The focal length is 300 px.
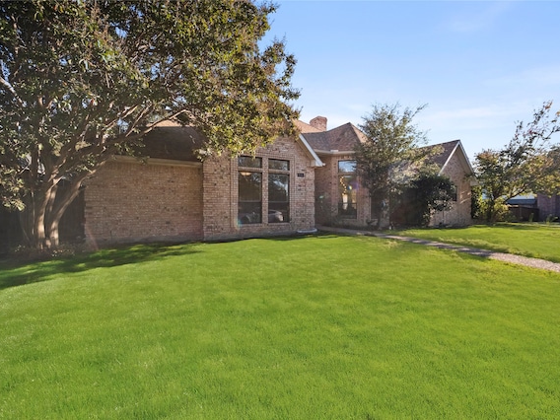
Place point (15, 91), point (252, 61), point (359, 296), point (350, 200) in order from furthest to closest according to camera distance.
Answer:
point (350, 200) → point (252, 61) → point (15, 91) → point (359, 296)

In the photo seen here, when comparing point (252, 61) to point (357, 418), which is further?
point (252, 61)

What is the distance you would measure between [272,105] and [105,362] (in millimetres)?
8737

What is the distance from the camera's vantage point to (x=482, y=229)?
56.2 feet

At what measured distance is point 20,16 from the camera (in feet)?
21.7

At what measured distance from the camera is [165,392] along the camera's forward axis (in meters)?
2.70

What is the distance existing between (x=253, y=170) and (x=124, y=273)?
760 centimetres

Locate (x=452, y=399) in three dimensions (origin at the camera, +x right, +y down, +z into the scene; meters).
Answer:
(1.43, 1.57, 2.46)

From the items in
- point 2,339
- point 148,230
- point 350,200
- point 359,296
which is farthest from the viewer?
point 350,200

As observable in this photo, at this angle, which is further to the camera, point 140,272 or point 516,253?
point 516,253

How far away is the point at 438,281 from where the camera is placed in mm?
6019

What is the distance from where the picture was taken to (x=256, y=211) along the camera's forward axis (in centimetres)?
1385

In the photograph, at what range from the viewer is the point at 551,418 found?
7.35 ft

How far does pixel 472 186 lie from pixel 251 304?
23.2 metres

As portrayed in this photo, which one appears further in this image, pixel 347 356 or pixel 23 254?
pixel 23 254

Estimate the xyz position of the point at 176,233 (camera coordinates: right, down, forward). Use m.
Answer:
(-4.28, 0.96, 12.79)

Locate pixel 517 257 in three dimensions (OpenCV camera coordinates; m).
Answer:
(6.83, 1.37, 8.47)

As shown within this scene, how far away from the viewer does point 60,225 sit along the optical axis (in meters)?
11.3

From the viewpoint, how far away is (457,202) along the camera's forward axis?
21.3m

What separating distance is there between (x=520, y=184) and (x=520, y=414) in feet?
78.4

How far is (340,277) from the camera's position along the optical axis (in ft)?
21.3

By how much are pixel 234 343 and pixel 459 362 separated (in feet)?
7.98

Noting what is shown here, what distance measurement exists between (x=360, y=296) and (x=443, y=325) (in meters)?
1.50
